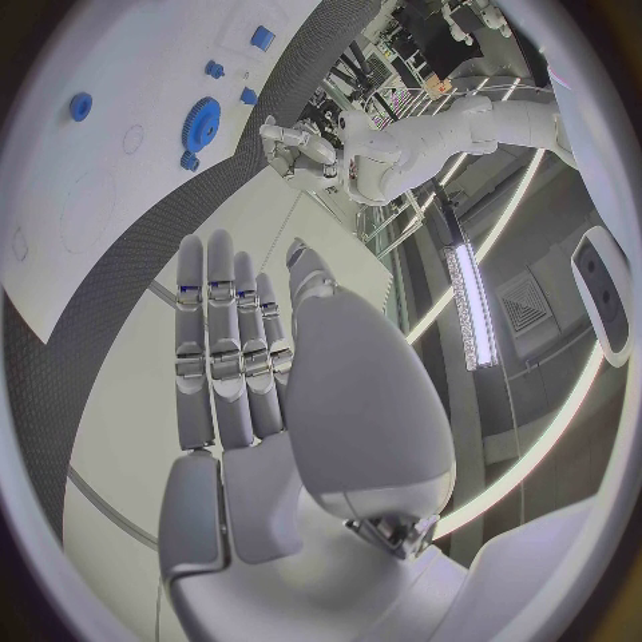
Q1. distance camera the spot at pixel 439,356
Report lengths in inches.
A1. 82.9

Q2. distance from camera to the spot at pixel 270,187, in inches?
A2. 45.9

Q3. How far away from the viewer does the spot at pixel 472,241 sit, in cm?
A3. 226.8

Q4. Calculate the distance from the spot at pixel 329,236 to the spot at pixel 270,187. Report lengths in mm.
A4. 527

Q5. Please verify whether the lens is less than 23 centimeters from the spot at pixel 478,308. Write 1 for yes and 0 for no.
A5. 0

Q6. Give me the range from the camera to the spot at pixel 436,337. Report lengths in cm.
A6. 222.9

